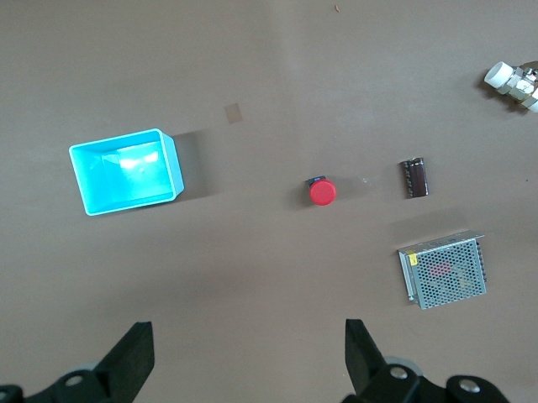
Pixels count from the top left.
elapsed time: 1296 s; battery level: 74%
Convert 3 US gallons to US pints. 24 US pints
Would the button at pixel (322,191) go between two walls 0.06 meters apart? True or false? true
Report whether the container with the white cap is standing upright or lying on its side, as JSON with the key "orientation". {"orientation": "lying on its side"}
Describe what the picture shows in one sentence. Several items, including a blue tray, a red round-topped object, a dark cylinder, a perforated metal box and a clear container with a white cap, lie spread out on a plain greyish-brown surface, with two black gripper fingers at the bottom edge.
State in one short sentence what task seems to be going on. A gripper seems to be getting ready to pick up or sort items spread over a flat surface.
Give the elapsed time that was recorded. 1296 s
